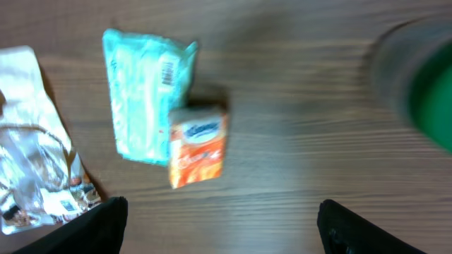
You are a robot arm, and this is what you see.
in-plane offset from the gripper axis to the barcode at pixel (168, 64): left 4.7cm, then up 3.8cm
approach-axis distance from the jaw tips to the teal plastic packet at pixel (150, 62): 12.7cm
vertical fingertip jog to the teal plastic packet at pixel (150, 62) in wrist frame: up 4.0cm
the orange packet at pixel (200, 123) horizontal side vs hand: left
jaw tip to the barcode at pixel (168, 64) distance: 13.9cm
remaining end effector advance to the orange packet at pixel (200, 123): 10.5cm
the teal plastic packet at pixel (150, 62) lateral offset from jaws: left 6.4cm
